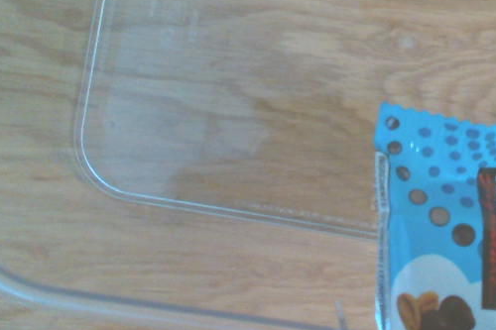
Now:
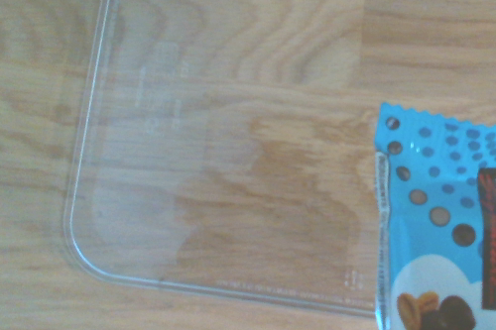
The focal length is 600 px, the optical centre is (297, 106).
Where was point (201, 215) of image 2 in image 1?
[219, 129]
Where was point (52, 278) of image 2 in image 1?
[60, 192]
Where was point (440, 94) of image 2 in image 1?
[475, 8]
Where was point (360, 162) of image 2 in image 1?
[388, 78]
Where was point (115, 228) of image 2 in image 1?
[128, 140]
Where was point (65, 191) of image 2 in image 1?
[76, 100]
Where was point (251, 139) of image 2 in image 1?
[273, 50]
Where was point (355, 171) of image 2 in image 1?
[383, 88]
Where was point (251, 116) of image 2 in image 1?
[273, 26]
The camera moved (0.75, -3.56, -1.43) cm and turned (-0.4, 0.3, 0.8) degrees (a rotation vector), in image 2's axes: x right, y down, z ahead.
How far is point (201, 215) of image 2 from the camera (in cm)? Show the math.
Match in image 1: (219, 129)
Lens distortion: small
Without the rotation = (219, 129) rotated by (0.4, -0.3, -0.8) degrees = (216, 126)
Parallax in y = 126 - 215 = -89 px
Pixels from centre = 126 - 106 = 20 px
Depth = (focal length * move down - pixels from centre * move ahead) / parallax = (600 * (-3.56) - 20 * (-1.43)) / (-89) = (-2136 - (-28.6)) / (-89) = -2107.4 / (-89) = 23.7 cm
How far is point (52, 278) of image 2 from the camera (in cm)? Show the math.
Match in image 1: (60, 192)
Lens distortion: small
Without the rotation = (60, 192) rotated by (0.4, -0.3, -0.8) degrees = (58, 191)
Parallax in y = 191 - 278 = -87 px
Pixels from centre = 191 - 106 = 85 px
Depth = (focal length * move down - pixels from centre * move ahead) / parallax = (600 * (-3.56) - 85 * (-1.43)) / (-87) = (-2136 - (-121.55)) / (-87) = -2014.45 / (-87) = 23.2 cm
